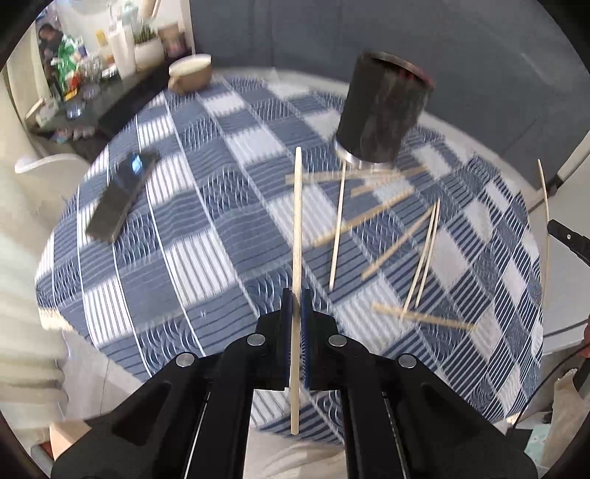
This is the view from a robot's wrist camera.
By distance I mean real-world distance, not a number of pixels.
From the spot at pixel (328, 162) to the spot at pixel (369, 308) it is 22 centimeters.
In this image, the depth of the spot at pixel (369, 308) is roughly 24 centimeters.
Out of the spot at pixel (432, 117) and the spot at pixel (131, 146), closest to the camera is the spot at pixel (131, 146).
